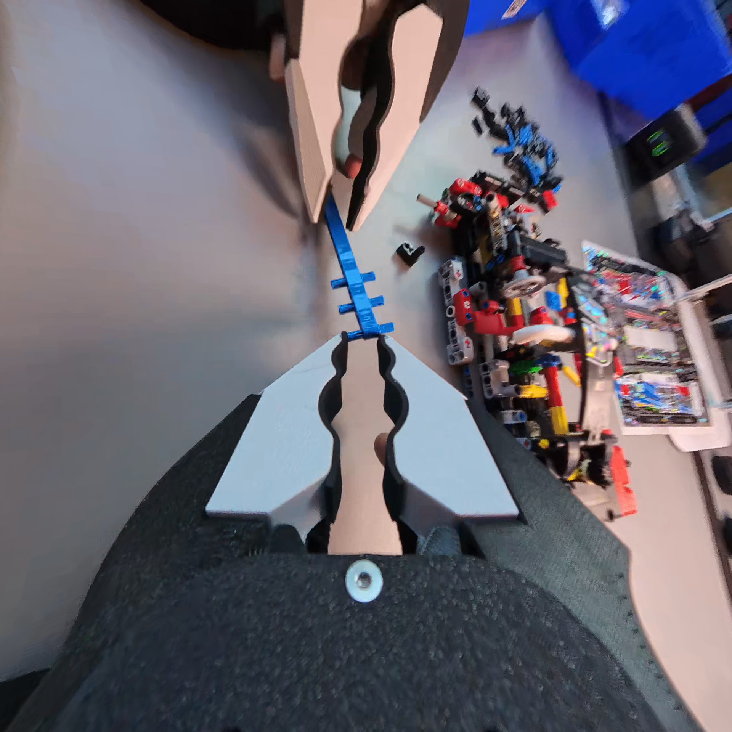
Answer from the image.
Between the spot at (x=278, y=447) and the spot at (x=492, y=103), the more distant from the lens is the spot at (x=492, y=103).
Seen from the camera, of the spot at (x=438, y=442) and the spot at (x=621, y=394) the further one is the spot at (x=621, y=394).
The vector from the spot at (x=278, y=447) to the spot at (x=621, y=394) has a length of 346 mm.
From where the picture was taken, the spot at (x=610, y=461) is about 179 mm away.
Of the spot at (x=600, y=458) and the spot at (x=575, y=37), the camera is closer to the spot at (x=600, y=458).
